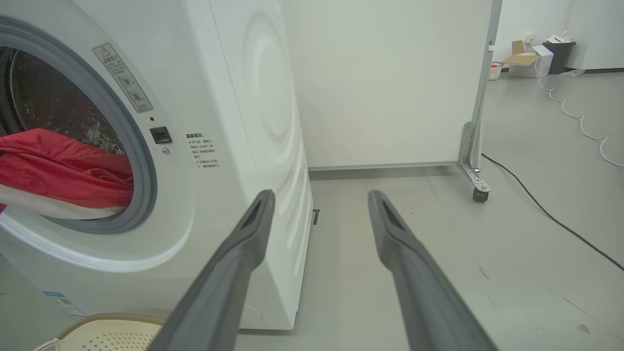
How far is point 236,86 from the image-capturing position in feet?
0.993

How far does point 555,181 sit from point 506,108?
1.009 meters

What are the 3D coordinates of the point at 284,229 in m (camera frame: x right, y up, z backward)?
(-0.050, -0.078, -0.493)

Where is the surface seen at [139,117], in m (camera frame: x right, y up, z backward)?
(-0.207, 0.092, -0.290)

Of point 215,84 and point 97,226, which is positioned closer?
point 215,84

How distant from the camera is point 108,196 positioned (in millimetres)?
359

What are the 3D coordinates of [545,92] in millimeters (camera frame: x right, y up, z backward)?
(1855, 771, -1763)

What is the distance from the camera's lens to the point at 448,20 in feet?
2.246

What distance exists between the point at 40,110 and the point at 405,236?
2.266 feet

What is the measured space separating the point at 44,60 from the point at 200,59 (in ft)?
0.679

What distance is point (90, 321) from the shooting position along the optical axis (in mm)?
453

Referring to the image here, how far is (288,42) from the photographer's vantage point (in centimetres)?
76.5

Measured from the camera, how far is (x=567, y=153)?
3.239 ft

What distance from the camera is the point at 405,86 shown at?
0.796 metres

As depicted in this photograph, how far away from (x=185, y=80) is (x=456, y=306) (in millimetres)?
290

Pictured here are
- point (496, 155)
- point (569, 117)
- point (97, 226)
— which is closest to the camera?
point (97, 226)

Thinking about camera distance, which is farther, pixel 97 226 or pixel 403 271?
pixel 97 226

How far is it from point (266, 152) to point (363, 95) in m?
0.560

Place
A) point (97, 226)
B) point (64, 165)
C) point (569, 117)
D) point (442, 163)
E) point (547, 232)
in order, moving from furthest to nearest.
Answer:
point (569, 117) → point (442, 163) → point (547, 232) → point (97, 226) → point (64, 165)

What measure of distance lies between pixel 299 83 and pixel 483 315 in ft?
2.744

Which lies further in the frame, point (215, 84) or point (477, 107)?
point (477, 107)

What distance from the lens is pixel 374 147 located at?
36.31 inches

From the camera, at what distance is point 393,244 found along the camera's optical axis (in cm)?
8.3
